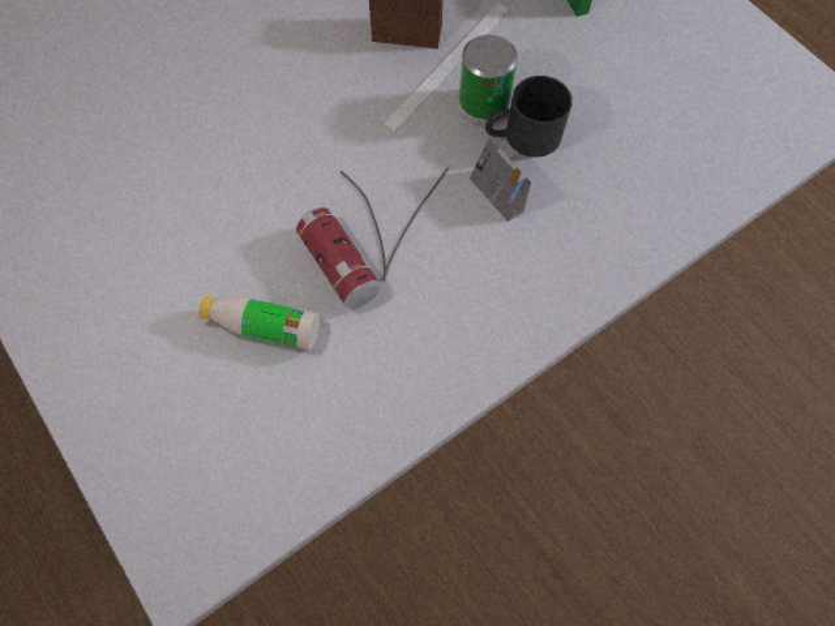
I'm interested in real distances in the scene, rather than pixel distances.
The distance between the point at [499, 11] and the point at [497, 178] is 13.1 in.
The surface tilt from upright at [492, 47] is 90°.
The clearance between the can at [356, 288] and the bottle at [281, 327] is 1.3 in.
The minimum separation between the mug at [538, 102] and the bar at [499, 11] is 4.6 in.
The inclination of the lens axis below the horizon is 67°.
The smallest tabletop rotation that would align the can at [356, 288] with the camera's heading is 33°.
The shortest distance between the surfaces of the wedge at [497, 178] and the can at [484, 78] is 2.7 in.
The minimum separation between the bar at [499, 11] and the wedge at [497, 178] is 5.2 in.
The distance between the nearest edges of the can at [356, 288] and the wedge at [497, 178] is 7.8 in.
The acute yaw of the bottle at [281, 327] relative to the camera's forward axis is 77°.
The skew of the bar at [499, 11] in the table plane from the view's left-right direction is 53°.
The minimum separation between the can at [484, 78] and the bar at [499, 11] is 1.6 in.
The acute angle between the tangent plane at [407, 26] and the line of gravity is 0°.
